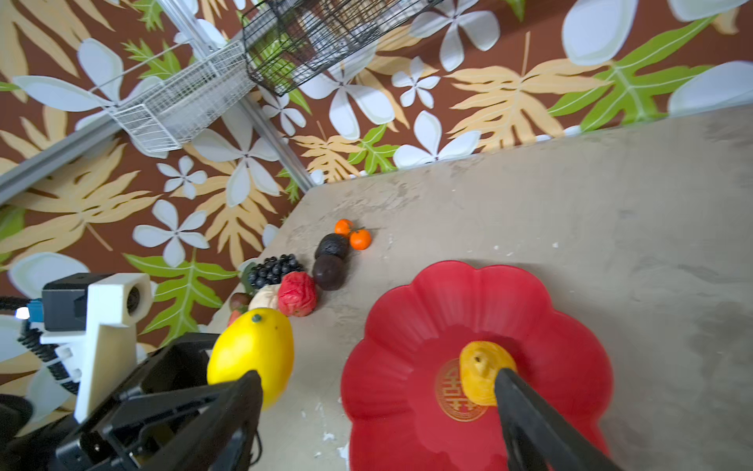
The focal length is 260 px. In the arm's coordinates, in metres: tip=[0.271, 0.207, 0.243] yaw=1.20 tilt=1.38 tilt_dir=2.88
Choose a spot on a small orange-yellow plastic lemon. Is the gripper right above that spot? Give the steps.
Small orange-yellow plastic lemon: pixel (482, 371)
Where the gripper would land: below the image
Offset right in the image ≈ 0.018 m
Offset up in the image ≈ 0.072 m
Image right, in the arm's axes = (cos(yaw), sin(yaw)) = (cos(1.20), sin(1.20)) = (0.362, 0.932)
Image up, in the arm's axes = (-sin(yaw), cos(yaw)) = (-0.932, 0.362)
Move = offset right × image right + offset up × image up = 0.018 × (0.362, 0.932) + 0.072 × (-0.932, 0.362) = (-0.061, 0.043) m
Goal = tip + move = (0.271, 0.207) + (-0.061, 0.043) = (0.210, 0.250) m
Distance to move = √((-0.061)² + 0.043²) = 0.075 m
Lined up (within 0.02 m)? 0.075 ≥ 0.02, so no
